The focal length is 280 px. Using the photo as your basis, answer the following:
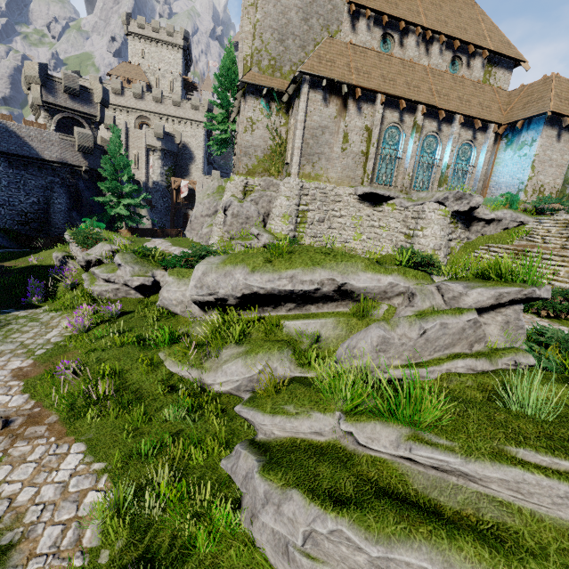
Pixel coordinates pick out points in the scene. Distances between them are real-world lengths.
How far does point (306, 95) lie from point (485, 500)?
19.2m

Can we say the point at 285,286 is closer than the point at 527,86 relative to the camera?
Yes

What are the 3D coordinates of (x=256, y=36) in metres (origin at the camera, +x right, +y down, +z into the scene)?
(-1.77, -15.82, 18.23)

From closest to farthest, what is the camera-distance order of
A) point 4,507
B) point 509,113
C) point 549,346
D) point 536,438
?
point 536,438 → point 4,507 → point 549,346 → point 509,113

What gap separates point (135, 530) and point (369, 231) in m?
17.2

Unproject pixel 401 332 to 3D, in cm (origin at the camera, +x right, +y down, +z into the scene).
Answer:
(213, 88, 519)

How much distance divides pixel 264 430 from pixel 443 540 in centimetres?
297

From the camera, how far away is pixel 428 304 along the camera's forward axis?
6753 mm

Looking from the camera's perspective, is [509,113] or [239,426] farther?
[509,113]

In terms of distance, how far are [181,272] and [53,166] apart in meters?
26.4

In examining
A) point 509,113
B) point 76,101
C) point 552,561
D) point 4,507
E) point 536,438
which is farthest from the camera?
point 76,101

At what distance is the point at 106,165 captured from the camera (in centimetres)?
2599

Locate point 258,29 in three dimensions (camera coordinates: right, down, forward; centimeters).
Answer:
(-165, -1621, 1815)

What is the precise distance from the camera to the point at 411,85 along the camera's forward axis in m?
18.5

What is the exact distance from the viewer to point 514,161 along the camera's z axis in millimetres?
19472

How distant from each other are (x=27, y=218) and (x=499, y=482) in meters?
37.0

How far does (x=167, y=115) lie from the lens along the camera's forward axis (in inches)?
1895

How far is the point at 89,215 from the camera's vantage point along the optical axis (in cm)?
2721

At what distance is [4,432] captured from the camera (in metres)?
5.62

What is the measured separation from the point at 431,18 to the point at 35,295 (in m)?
30.4

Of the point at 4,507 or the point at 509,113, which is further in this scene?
the point at 509,113

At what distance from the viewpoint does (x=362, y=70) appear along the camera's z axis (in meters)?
17.6

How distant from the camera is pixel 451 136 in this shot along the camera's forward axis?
19.5 metres
